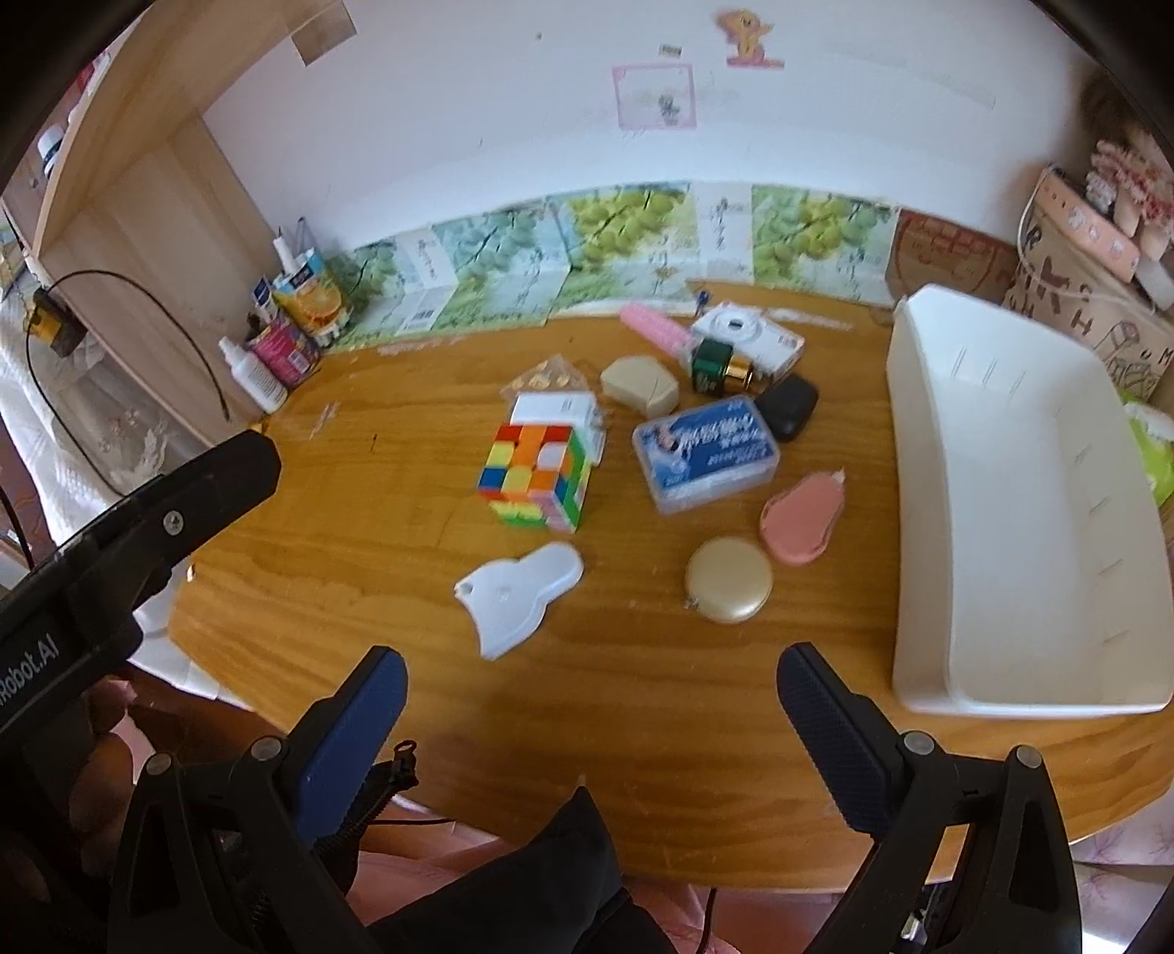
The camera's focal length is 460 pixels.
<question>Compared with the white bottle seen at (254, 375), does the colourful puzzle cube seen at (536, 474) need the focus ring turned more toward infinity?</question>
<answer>no</answer>
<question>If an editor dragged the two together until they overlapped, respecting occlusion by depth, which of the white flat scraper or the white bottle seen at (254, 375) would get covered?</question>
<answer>the white bottle</answer>
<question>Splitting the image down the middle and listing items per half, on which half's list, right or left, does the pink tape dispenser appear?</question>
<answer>right</answer>
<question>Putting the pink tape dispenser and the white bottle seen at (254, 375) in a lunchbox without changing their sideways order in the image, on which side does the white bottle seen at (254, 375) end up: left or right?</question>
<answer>left</answer>
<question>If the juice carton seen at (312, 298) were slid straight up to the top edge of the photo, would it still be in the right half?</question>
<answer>no</answer>
